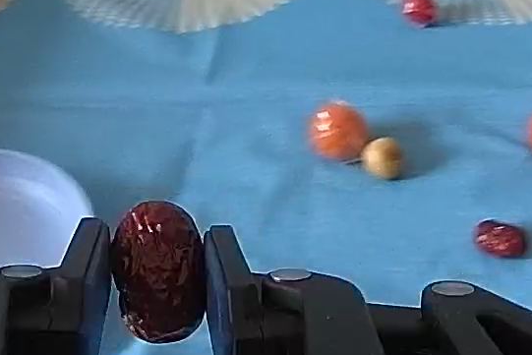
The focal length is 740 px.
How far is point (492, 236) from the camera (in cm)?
38.8
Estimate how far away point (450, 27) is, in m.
0.594
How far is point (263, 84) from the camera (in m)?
0.572
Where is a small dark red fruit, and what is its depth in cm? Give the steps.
Position in the image: (158, 270)
Edges: (154, 200), (162, 343)
Size in the image = √((162 − 154)² + (343 − 200)²) = 143 px
Actual size ≈ 2.7 cm
Depth = focal length × actual size ÷ size in the image = 740 × 2.7 ÷ 143 = 14.0 cm
